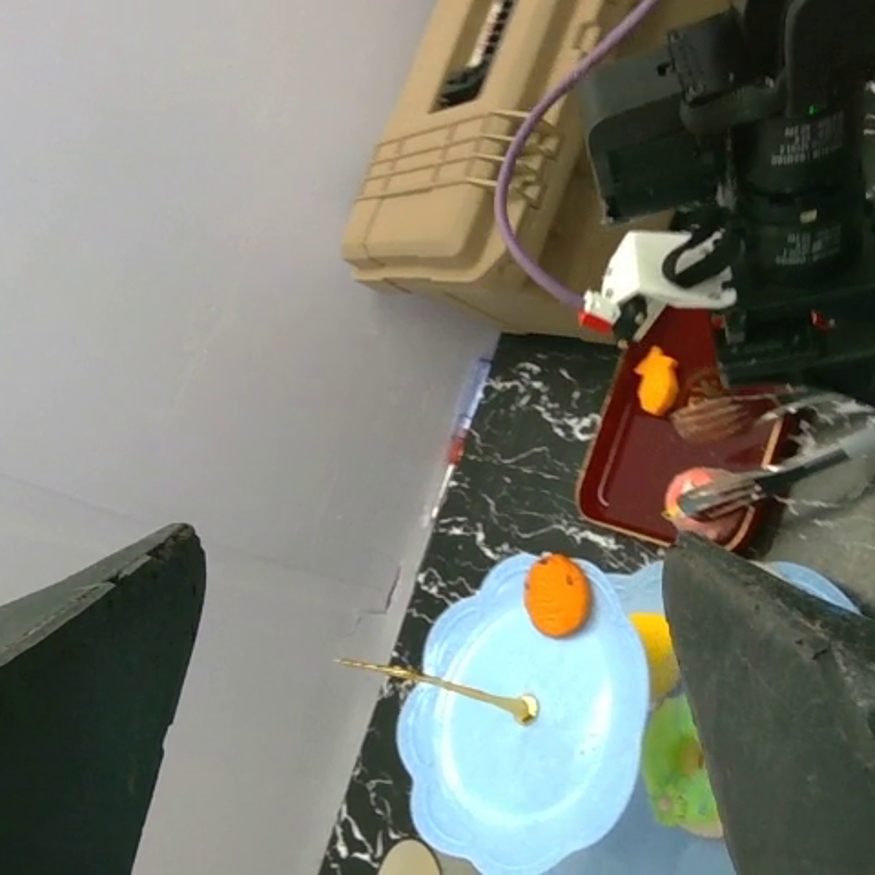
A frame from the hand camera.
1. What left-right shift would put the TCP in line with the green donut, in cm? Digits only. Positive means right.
12
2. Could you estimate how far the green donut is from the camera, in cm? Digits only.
38
